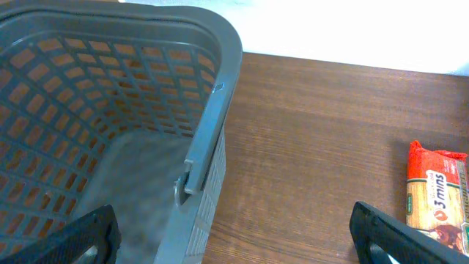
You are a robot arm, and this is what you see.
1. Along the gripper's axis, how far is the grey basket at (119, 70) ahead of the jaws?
269 millimetres
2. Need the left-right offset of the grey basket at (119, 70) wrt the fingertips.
Left 164 millimetres
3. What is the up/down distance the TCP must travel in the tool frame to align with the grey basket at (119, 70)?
Up 3 millimetres
